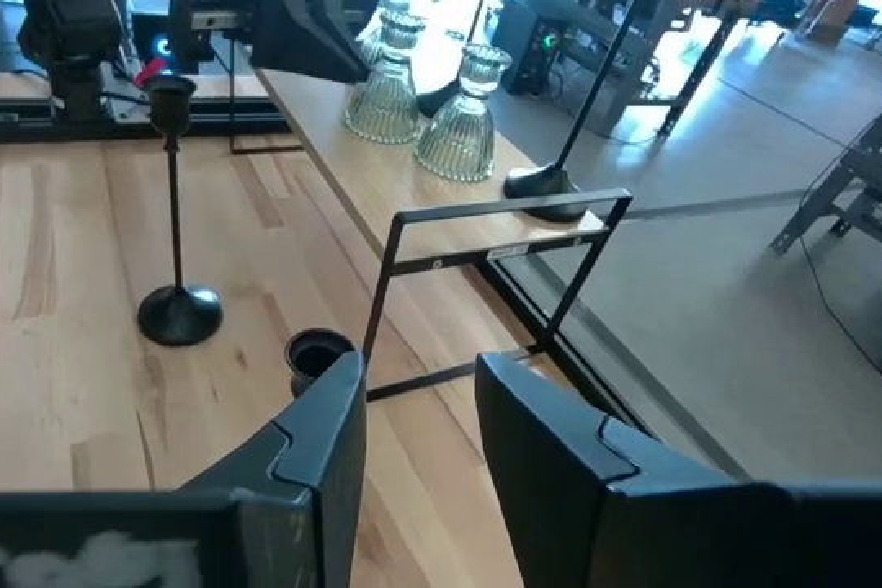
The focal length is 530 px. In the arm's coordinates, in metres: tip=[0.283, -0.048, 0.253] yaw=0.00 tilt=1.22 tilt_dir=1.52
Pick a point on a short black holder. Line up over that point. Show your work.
Short black holder: pixel (182, 312)
Spot straight below the gripper: below the image
Gap right in the image: about -0.142 m
Gap up in the image: about 0.252 m
Image right, in the arm's axes = (cos(yaw), sin(yaw)) = (cos(0.00), sin(0.00)) = (1.000, 0.000)
Image up, in the arm's axes = (-sin(yaw), cos(yaw)) = (0.000, 1.000)
Move = gap right * image right + gap up * image up = -0.142 * (1.000, 0.000) + 0.252 * (0.000, 1.000) = (-0.142, 0.252) m
New position = tip + move = (0.283, -0.048) + (-0.142, 0.252) = (0.141, 0.204) m
Length of the move = sqrt((-0.142)^2 + 0.252^2) = 0.289 m
Already lined up (within 0.02 m)? 0.289 >= 0.02, so no
